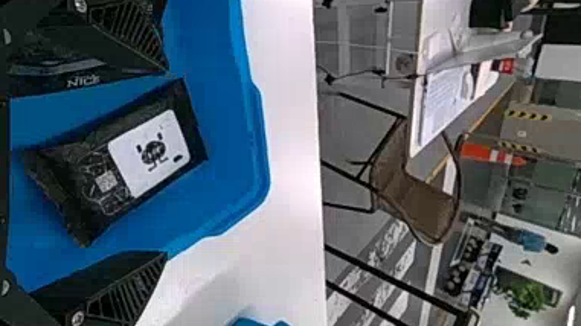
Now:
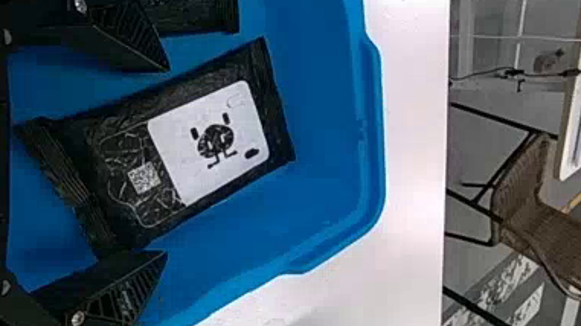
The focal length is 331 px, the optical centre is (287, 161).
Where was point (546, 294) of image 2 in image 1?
[418, 247]
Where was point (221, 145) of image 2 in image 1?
[157, 154]
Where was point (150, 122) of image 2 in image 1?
[109, 143]
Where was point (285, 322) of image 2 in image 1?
[206, 279]
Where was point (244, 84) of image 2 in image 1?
[171, 112]
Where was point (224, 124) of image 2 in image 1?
[159, 140]
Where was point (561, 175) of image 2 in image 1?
[411, 154]
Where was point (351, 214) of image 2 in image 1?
[248, 194]
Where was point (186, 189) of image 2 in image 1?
[135, 186]
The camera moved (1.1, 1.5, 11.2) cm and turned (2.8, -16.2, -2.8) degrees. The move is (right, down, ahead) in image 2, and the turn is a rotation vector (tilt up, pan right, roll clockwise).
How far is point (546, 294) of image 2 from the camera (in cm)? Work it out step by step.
In image 1: (418, 247)
Lens distortion: small
Corrected for the turn = (418, 247) rotated by (-2.8, 16.2, 2.8) degrees = (541, 292)
Shift in x = 541 - 546 = -5 px, too small to triangulate
Depth by eye ~ 352.6 cm
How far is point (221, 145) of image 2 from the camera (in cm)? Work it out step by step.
In image 1: (157, 154)
Lens distortion: small
Corrected for the turn = (157, 154) rotated by (-2.8, 16.2, 2.8) degrees = (257, 166)
Shift in x = 257 - 221 = 36 px
Pixels from centre = 257 - 287 = -30 px
Depth = (focal length * move right - pixels from centre * move ahead) / shift = (331 * 1.1 - (-30) * 11.2) / 36 = (364.1 - (-336)) / 36 = 700.1 / 36 = 19.4 cm
